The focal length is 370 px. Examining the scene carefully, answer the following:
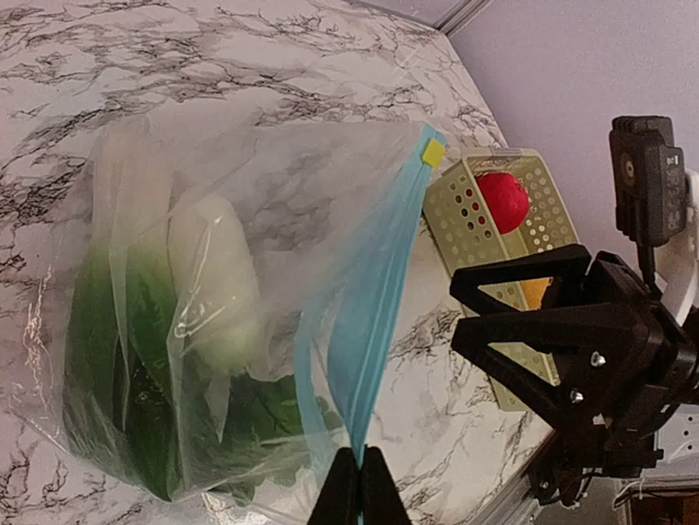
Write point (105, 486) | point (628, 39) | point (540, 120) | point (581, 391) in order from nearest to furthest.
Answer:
1. point (581, 391)
2. point (105, 486)
3. point (628, 39)
4. point (540, 120)

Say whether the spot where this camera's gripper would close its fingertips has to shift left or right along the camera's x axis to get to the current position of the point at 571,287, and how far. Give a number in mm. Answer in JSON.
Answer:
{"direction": "right", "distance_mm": 118}

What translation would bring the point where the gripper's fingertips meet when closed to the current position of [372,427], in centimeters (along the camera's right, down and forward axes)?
(1.3, 7.9, 19.9)

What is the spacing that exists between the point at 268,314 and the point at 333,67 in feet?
1.034

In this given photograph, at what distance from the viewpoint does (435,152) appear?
0.582 feet

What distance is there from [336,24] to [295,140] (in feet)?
0.814

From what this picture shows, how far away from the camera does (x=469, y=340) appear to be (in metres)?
0.150

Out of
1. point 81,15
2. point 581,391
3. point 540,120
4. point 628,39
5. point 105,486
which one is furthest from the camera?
point 540,120

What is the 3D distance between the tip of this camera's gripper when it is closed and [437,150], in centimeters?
14.8

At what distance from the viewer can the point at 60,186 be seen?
0.210 m

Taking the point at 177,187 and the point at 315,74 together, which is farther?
the point at 315,74

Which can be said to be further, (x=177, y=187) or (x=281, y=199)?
(x=281, y=199)

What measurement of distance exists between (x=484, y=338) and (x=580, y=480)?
19.39 inches

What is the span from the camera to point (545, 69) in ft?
1.743

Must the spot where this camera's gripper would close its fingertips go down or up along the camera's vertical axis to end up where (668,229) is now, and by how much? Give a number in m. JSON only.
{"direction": "up", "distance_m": 0.070}

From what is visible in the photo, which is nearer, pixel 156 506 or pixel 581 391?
pixel 581 391

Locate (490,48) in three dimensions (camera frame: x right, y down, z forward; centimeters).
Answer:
(26.3, -43.1, 59.9)

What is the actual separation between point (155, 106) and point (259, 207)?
0.136 meters

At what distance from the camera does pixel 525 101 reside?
579mm

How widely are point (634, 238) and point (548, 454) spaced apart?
39.7cm

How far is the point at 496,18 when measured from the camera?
57.0 cm

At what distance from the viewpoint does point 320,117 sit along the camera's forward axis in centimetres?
36.6

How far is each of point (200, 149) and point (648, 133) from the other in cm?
30.6

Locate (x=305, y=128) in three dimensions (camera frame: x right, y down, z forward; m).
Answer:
(-0.051, -0.141, 0.347)

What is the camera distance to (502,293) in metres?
0.338

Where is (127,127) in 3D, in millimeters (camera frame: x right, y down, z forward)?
(-189, -117, 249)

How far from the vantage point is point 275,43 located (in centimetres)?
36.7
